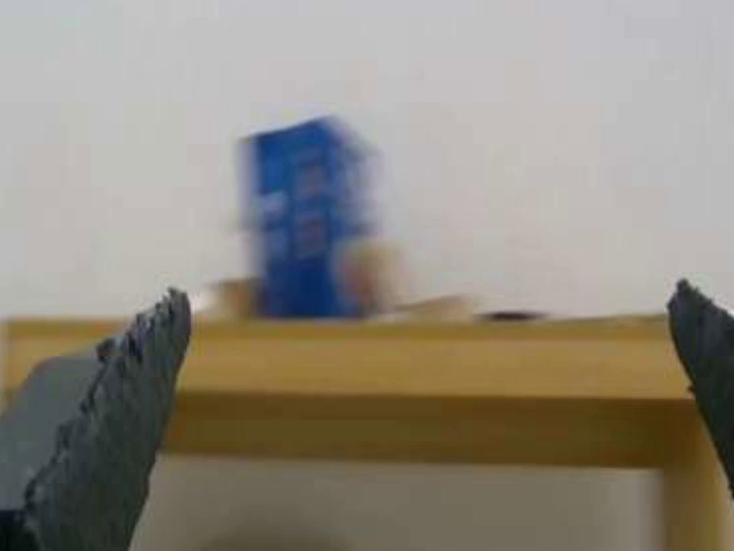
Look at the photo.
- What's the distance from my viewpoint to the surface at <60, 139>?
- About 179.1 centimeters.
